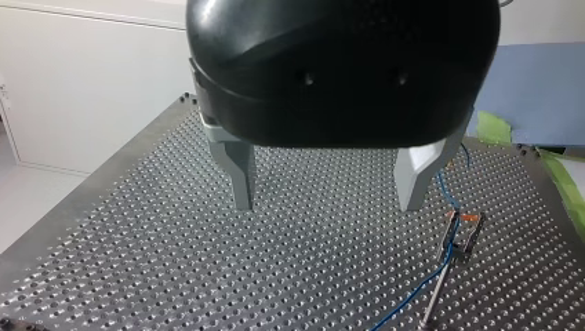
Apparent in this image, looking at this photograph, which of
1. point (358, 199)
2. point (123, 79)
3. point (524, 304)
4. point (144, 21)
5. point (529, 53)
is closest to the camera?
point (524, 304)

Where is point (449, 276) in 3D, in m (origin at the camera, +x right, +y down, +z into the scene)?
(0.206, 0.133, 0.571)

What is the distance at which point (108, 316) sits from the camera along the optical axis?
0.47 meters

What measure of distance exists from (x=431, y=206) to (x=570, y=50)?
817 millimetres

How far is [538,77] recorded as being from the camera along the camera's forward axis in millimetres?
1104

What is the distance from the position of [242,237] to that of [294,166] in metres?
0.22

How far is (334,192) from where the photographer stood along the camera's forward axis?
2.346 ft

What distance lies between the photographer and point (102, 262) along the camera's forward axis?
535 millimetres

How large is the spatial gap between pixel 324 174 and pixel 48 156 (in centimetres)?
156.3

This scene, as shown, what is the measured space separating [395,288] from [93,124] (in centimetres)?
155.5

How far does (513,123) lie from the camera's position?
100.3 cm

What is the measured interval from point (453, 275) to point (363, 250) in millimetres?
124

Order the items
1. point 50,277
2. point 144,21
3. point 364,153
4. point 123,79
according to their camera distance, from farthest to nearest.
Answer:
point 123,79 → point 144,21 → point 364,153 → point 50,277

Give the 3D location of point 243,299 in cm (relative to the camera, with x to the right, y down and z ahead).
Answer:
(-6.5, 14.7, 50.7)

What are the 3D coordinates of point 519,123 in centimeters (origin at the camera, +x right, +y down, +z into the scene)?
(52.7, -13.1, 99.9)

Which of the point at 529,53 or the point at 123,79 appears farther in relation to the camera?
the point at 123,79

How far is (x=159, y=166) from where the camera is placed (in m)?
0.73

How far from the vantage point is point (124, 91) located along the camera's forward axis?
1610 mm

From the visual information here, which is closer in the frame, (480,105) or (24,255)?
(24,255)

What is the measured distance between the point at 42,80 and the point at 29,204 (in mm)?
495

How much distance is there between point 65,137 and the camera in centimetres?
176.7

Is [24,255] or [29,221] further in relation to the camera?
[29,221]

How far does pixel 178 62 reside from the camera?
4.974ft
